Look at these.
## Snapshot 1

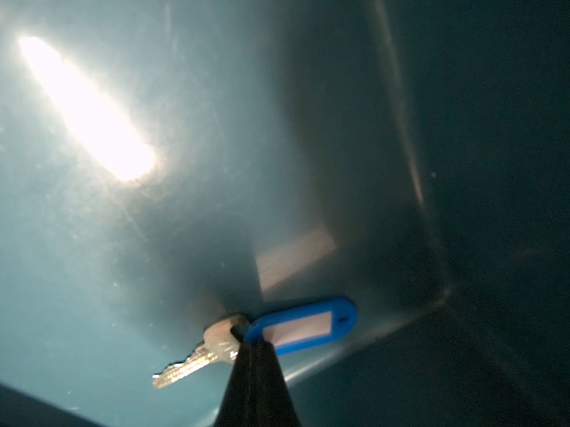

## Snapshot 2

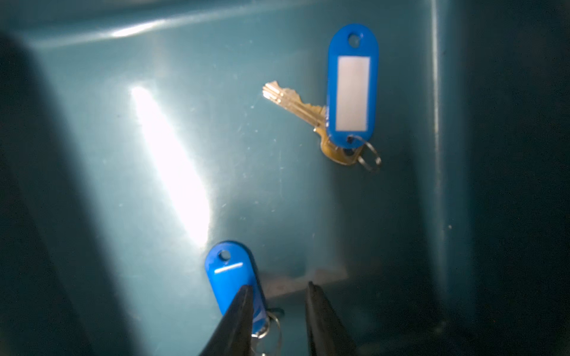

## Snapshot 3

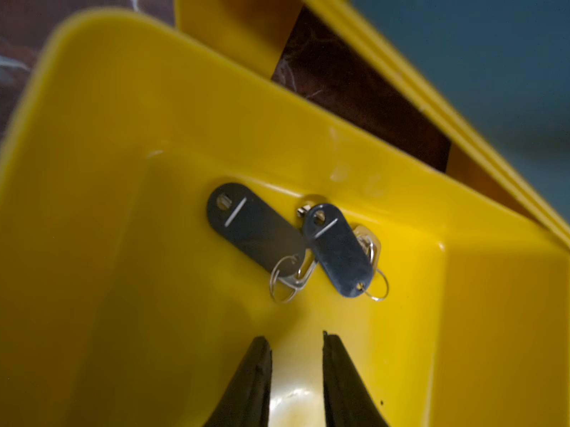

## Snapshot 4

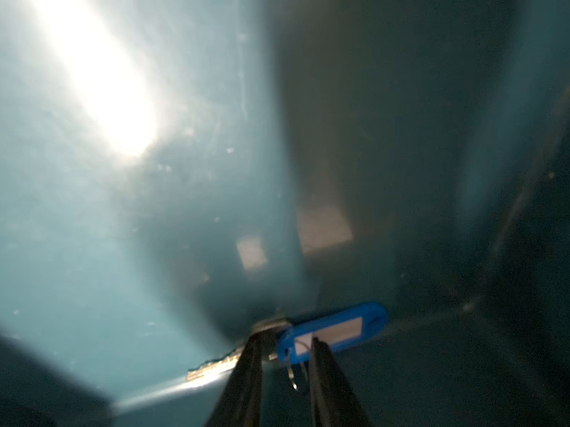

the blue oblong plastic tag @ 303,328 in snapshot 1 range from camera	3.8 in
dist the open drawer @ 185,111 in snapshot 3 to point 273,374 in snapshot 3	4.1 in
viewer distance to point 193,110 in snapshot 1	2.4 in
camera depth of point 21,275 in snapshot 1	2.5 in
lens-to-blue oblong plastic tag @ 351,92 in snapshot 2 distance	3.5 in
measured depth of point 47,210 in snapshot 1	2.4 in
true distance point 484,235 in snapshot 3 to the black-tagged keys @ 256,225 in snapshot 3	5.0 in
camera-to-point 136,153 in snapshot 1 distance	2.4 in
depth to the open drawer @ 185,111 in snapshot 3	2.9 in
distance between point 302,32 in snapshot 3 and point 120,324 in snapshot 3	6.0 in
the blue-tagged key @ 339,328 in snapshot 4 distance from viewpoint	3.8 in
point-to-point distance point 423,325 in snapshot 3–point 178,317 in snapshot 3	5.5 in
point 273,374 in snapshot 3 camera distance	4.2 in
